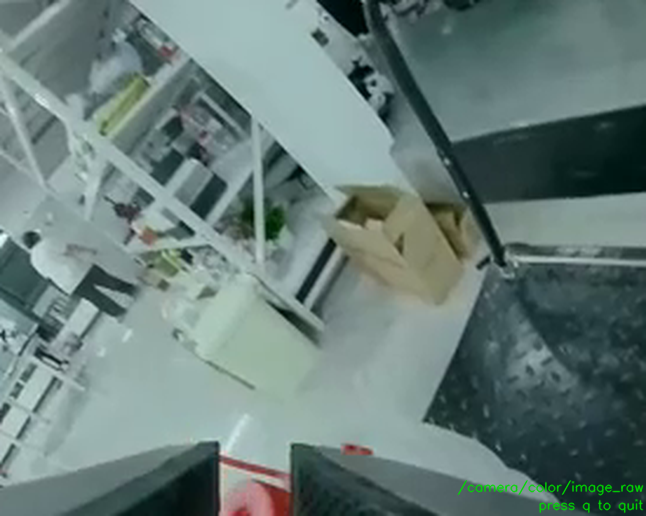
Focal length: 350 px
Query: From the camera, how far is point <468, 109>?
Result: I'd say 118.3 cm.
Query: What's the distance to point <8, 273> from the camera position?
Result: Looks like 437.6 cm.
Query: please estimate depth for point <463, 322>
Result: Roughly 103.0 cm.
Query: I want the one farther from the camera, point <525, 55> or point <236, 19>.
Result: Point <525, 55> lies farther out.
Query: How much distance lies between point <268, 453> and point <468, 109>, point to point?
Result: Close to 141.1 cm.
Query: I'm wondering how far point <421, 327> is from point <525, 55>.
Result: I get 103.3 cm.
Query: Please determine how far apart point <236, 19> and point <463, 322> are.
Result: About 114.0 cm.
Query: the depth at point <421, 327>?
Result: It's 111.9 cm away.
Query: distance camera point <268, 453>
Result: Maybe 118.4 cm.
